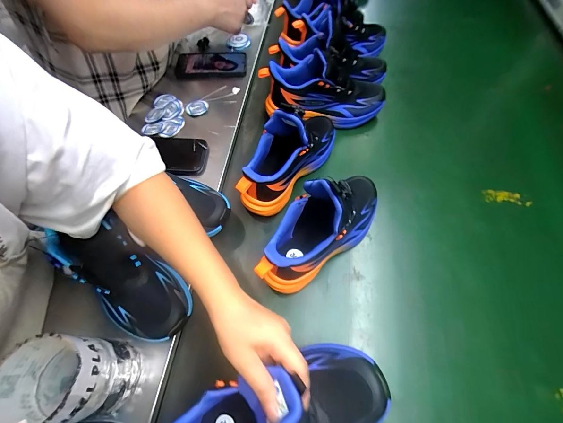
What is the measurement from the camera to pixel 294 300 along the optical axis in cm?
41.7

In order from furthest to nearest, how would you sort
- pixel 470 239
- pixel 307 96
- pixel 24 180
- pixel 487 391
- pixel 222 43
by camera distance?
1. pixel 222 43
2. pixel 307 96
3. pixel 470 239
4. pixel 487 391
5. pixel 24 180

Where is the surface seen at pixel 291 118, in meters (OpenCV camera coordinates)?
(0.015, -0.137, 0.397)

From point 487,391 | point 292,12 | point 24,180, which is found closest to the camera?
point 24,180

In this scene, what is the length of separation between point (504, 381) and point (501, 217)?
0.268m

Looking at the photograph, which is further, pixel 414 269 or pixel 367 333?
pixel 414 269

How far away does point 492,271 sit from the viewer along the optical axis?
0.435 meters

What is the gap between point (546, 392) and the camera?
1.185ft

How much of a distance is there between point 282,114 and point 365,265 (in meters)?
0.272

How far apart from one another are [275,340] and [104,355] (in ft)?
0.679

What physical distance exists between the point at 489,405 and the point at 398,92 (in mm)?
644

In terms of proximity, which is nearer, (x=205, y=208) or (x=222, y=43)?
(x=205, y=208)

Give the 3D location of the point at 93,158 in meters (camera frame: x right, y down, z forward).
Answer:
(-0.171, -0.048, 0.244)

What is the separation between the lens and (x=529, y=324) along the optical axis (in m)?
0.402

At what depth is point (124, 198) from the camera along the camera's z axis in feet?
0.931

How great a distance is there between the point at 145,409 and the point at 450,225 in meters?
0.560

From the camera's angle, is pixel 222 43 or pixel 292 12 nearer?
pixel 292 12

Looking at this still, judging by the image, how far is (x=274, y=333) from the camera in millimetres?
243

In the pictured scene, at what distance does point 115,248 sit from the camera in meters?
0.343

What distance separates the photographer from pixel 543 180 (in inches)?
23.38

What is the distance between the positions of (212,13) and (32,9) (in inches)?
11.76

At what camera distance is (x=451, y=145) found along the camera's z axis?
1.953 ft

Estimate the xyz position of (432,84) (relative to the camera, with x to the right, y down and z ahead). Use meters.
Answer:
(0.379, -0.318, 0.676)
